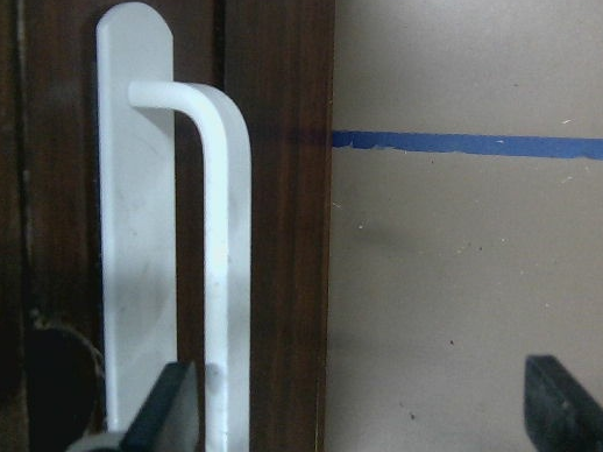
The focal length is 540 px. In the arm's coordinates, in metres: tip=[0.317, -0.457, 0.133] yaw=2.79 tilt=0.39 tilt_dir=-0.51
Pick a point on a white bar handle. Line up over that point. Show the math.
White bar handle: at (136, 90)
Going straight down, the gripper lands at: (438, 270)
Gap right in the picture ≈ -0.047 m
Gap up in the picture ≈ 0.083 m
Picture right, in the arm's axes = (cos(yaw), sin(yaw)) = (cos(2.79), sin(2.79)) = (-0.939, 0.344)
Picture up, in the arm's axes = (-sin(yaw), cos(yaw)) = (-0.344, -0.939)
Move = gap right * picture right + gap up * picture up = -0.047 * (-0.939, 0.344) + 0.083 * (-0.344, -0.939) = (0.016, -0.094) m
Target = tip + move = (0.317, -0.457) + (0.016, -0.094) = (0.333, -0.551) m
Length of the move = sqrt(0.016^2 + (-0.094)^2) = 0.095 m
Lined up before the move (within 0.02 m)? 0.095 >= 0.02, so no
